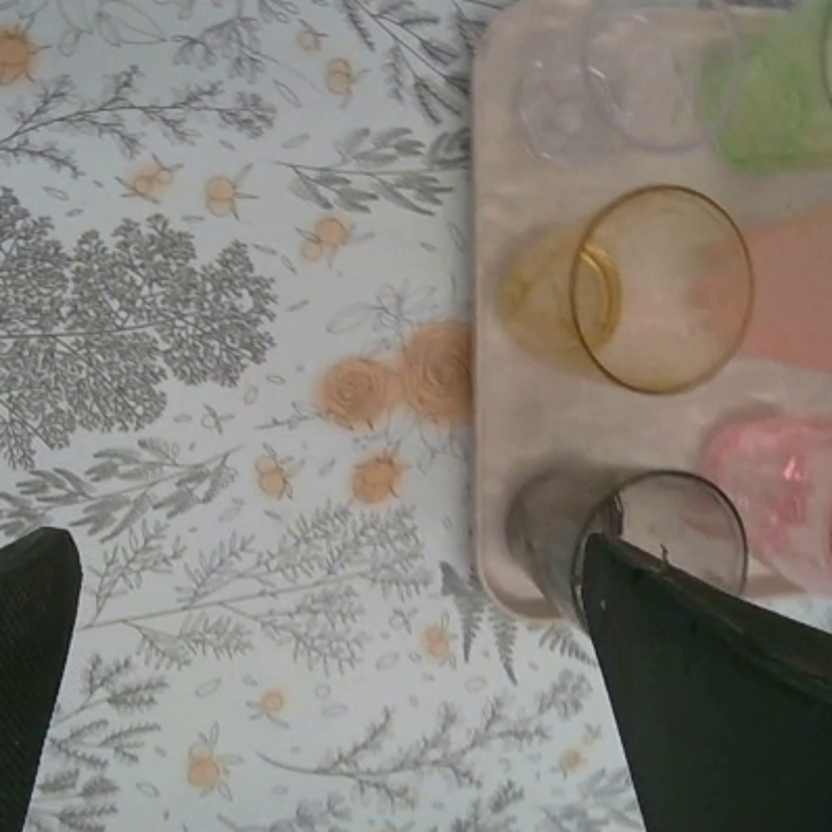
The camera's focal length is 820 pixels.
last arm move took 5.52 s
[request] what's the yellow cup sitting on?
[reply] a pale pinkish tray
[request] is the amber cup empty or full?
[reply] looks empty
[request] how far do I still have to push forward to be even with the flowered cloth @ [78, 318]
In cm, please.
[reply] 16.4
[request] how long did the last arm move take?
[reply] The last arm move took 5.52 s.
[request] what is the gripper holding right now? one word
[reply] nothing
